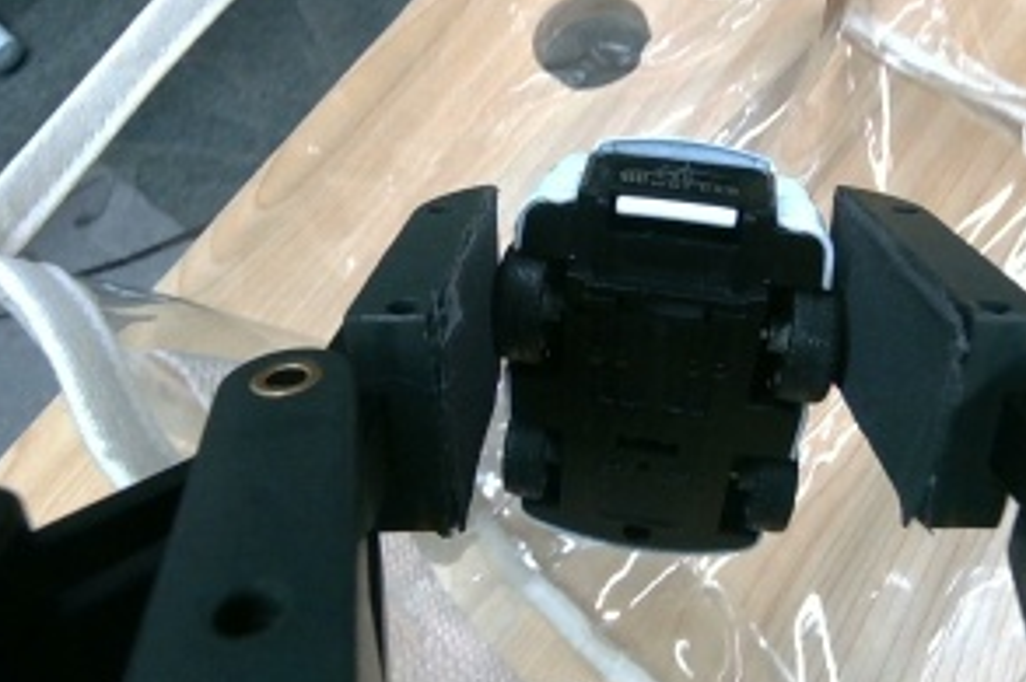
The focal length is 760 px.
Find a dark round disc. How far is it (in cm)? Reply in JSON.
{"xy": [590, 33], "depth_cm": 32.8}
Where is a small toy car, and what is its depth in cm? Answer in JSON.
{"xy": [660, 358], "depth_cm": 10.3}
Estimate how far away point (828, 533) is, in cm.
24.5
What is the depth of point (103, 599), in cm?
6.3
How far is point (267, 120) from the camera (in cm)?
112.7
